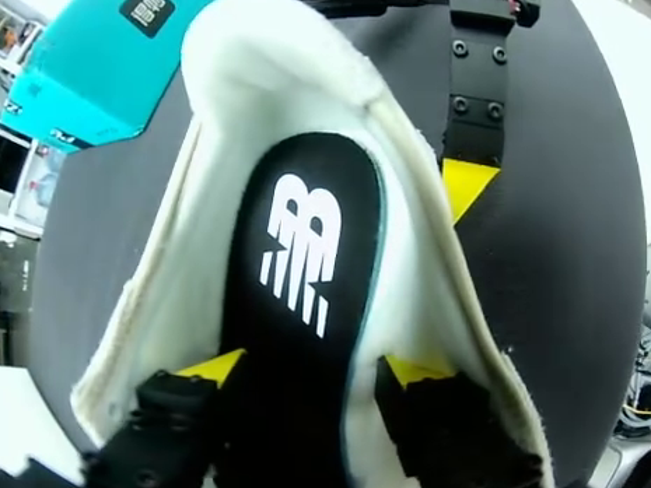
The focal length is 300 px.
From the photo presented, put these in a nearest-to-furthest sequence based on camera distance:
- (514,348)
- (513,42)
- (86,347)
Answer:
(514,348), (513,42), (86,347)

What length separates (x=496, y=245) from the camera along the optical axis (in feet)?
0.406

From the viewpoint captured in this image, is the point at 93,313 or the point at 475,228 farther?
the point at 93,313

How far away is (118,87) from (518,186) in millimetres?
324

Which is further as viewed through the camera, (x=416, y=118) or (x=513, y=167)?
(x=416, y=118)

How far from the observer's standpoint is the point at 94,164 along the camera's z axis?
0.279 m

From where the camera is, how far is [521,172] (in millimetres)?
126

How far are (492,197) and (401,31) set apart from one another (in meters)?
0.141

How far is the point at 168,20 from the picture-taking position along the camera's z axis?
21.8cm

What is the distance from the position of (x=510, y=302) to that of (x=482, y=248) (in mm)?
29

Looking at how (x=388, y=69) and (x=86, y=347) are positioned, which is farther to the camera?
(x=86, y=347)

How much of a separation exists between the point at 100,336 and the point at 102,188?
0.160m

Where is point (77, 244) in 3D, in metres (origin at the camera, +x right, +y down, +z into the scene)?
(-0.286, -0.001, 0.253)

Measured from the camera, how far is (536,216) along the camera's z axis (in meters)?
0.119

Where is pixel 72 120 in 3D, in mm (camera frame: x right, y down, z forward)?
(-271, -136, 208)

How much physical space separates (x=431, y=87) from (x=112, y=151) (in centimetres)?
32.8

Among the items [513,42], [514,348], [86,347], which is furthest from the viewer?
[86,347]

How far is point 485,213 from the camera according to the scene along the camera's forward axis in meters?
0.129

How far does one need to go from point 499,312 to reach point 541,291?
0.025 meters

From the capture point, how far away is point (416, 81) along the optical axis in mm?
156

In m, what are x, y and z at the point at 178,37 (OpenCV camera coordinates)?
(-0.160, -0.234, 0.239)

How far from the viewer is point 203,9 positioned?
0.253 metres

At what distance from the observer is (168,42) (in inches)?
9.06
